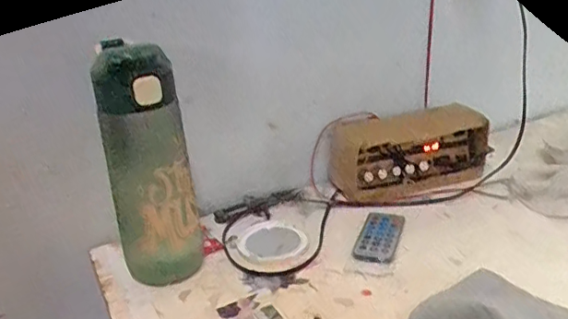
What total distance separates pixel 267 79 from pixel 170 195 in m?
0.221

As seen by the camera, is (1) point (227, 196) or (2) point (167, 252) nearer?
(2) point (167, 252)

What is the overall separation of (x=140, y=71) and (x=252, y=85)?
21.3cm

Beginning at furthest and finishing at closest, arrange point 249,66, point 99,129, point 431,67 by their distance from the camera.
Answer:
point 431,67 > point 249,66 > point 99,129

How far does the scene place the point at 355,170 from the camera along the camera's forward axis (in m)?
0.638

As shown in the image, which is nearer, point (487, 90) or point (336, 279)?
point (336, 279)

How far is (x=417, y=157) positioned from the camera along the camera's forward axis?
0.659 metres

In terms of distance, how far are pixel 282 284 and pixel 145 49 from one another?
242 mm

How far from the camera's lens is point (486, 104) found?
0.777 meters

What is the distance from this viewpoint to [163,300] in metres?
0.513

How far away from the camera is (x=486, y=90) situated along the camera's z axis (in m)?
0.773

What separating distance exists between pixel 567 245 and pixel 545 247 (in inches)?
0.88

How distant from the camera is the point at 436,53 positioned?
0.715 metres

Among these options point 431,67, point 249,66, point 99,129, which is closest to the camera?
point 99,129

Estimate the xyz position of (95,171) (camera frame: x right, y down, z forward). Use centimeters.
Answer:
(-18.5, 1.2, 54.3)

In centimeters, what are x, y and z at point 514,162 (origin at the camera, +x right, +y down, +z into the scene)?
(27.6, 0.4, 66.0)

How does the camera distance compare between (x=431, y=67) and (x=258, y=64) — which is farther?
(x=431, y=67)

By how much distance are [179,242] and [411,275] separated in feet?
0.708

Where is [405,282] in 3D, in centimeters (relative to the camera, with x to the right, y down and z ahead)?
(11.0, 11.2, 50.3)

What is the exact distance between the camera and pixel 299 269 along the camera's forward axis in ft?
1.745

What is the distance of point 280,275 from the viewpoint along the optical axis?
0.524 meters

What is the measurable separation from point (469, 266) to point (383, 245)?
83mm

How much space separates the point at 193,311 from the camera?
49.3 centimetres
